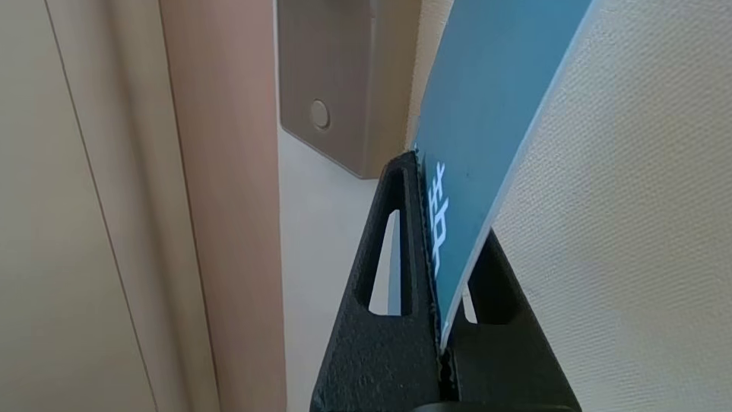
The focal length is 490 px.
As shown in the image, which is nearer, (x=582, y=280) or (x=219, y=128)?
(x=582, y=280)

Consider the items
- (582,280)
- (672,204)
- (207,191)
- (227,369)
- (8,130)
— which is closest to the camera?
(672,204)

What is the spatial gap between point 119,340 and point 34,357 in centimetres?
9.8

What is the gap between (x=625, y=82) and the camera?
140 mm

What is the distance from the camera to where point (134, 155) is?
58.0cm

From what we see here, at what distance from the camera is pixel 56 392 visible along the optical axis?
2.070 ft

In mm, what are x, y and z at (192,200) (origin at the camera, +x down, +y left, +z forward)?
(-8, 231, 658)

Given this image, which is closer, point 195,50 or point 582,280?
point 582,280

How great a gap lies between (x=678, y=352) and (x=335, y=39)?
17.1cm

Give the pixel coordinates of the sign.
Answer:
(494,118)

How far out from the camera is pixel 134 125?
570 millimetres

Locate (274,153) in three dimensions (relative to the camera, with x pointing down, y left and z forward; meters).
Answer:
(-0.045, 0.079, 0.423)

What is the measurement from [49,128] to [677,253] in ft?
1.814

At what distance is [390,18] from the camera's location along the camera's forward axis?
0.187 meters

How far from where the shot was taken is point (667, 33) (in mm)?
127

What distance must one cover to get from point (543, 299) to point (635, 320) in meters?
0.035

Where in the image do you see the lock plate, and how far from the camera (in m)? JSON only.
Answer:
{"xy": [333, 73], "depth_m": 0.215}

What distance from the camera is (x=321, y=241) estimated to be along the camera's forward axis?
31.4 centimetres

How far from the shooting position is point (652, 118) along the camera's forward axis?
13.7cm
